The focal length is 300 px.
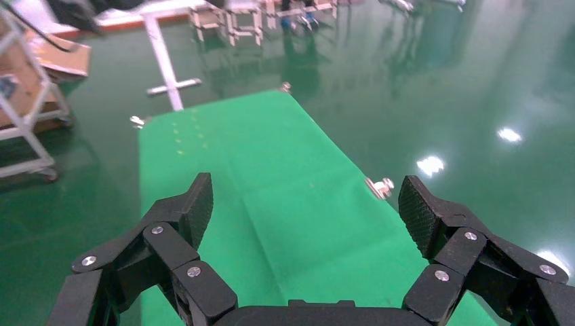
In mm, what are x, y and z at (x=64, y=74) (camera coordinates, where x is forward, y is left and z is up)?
(2892, 2220, 908)

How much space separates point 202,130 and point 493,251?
3.409ft

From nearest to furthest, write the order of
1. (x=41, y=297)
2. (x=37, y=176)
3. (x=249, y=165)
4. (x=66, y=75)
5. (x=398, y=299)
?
(x=398, y=299)
(x=249, y=165)
(x=41, y=297)
(x=37, y=176)
(x=66, y=75)

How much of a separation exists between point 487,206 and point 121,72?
3.373m

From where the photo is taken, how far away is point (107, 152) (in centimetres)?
204.7

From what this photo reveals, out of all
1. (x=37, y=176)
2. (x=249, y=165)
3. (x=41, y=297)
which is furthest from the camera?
(x=37, y=176)

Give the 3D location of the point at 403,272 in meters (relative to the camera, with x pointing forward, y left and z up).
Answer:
(0.589, -0.229, -0.211)

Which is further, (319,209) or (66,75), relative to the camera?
(66,75)

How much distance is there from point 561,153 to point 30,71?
11.279 feet

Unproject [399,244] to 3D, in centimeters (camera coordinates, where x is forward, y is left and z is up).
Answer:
(63.3, -23.7, -16.8)

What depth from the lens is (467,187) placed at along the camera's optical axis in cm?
162.9

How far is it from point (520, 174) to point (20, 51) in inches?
127.36

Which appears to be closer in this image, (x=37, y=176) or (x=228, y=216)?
(x=228, y=216)

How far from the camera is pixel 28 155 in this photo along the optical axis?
1.951 m

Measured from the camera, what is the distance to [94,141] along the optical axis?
215.4 centimetres

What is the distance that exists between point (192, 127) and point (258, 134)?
263 millimetres

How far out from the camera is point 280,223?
71.3cm

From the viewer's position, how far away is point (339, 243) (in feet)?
2.133

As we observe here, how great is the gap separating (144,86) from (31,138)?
1.203 m

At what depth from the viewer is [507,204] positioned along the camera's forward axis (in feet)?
4.981

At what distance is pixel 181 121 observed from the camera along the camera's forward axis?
1118 millimetres

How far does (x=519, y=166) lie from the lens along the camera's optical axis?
5.572 feet

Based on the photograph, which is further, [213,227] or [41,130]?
[41,130]
